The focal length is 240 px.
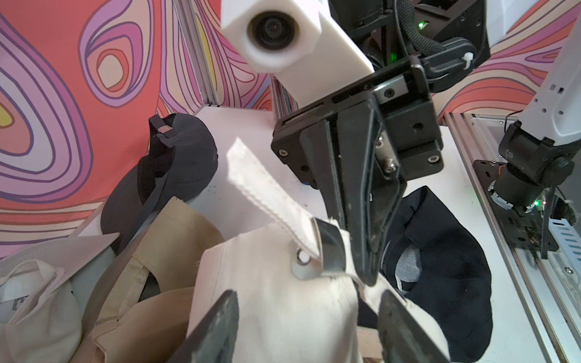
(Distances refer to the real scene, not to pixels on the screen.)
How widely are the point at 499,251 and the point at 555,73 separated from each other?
25.0 cm

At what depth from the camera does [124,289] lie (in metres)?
0.318

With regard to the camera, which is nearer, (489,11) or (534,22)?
(489,11)

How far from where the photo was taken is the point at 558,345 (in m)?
0.288

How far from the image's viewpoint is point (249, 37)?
10.3 centimetres

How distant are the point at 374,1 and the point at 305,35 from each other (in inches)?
4.04

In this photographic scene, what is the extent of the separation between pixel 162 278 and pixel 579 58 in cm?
57.1

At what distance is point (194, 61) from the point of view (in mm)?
746

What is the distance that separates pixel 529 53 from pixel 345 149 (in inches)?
28.65

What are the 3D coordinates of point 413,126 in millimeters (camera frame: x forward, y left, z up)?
(147, -78, 32)

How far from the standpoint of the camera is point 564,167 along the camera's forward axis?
321 mm

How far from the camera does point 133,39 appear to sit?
1.813ft

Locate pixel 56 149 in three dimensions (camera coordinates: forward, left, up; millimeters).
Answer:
(447, 402, 53)

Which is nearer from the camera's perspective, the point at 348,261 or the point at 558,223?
the point at 348,261

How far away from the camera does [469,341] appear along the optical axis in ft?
0.833

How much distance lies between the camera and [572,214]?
15.93 inches

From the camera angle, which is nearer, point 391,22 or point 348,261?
point 348,261
